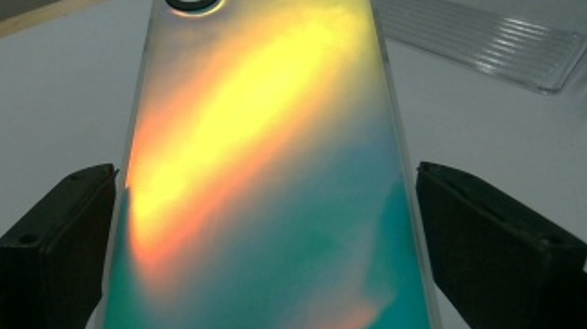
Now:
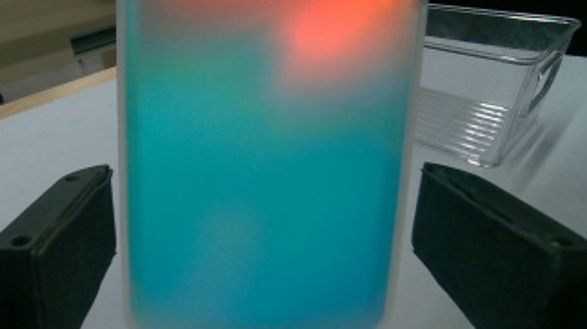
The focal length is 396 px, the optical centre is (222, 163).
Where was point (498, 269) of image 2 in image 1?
on the gripper
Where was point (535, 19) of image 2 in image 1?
out of view
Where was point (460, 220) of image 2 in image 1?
on the gripper
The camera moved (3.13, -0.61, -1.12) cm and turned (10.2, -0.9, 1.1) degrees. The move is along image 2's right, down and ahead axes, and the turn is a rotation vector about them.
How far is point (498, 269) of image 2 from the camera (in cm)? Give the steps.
Match in image 1: it moves with the camera, so can't triangulate
Estimated depth ≈ 7.2 cm
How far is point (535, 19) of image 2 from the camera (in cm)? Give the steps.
Match in image 1: out of view, so can't triangulate
Estimated depth ≈ 28.2 cm
